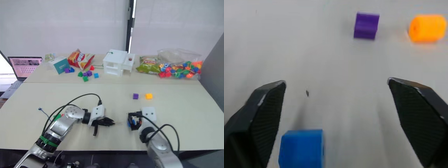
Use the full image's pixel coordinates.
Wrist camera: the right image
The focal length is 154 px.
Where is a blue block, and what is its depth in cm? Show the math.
Position in the image: (301, 150)
Endpoints: (280, 148), (324, 148)
Apparent size = 324 - 280 = 44 px
True size ≈ 3.1 cm
Depth = focal length × true size / apparent size = 154 × 3.1 / 44 = 10.9 cm
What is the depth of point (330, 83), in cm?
16.2
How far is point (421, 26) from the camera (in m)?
0.186
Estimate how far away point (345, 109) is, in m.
0.141
